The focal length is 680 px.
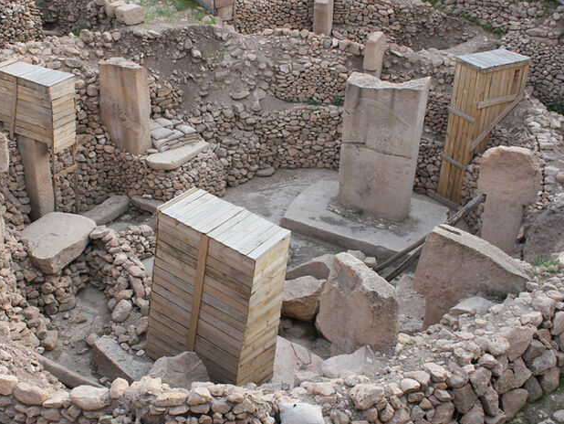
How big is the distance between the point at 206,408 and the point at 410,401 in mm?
1672

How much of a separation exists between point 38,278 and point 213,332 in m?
3.13

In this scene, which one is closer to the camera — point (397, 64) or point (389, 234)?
point (389, 234)

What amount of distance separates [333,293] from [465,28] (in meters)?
9.41

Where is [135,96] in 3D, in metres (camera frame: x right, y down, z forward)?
(-2.34, -1.84, 10.78)

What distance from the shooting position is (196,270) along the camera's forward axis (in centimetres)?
661

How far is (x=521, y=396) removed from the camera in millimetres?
5952

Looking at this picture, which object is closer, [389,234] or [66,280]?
[66,280]

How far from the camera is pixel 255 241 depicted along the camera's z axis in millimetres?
6365

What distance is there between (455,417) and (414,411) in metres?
0.47

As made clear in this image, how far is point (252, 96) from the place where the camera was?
1278 centimetres

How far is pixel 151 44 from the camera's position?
12.4 metres

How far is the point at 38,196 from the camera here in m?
9.54

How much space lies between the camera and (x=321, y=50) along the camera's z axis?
43.1ft

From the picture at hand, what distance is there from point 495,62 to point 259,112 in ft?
13.8

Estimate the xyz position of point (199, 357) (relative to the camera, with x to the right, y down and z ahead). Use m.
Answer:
(-0.84, 1.49, 6.91)

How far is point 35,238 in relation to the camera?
8917 millimetres

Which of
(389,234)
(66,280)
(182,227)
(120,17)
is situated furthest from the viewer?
(120,17)

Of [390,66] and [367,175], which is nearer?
[367,175]

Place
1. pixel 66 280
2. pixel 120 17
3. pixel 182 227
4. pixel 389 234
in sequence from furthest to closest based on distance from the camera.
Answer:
pixel 120 17, pixel 389 234, pixel 66 280, pixel 182 227

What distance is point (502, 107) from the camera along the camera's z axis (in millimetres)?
11389

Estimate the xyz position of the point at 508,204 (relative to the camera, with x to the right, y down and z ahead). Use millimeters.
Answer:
(2930, -100, 8918)

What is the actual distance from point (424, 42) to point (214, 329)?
10.3 metres
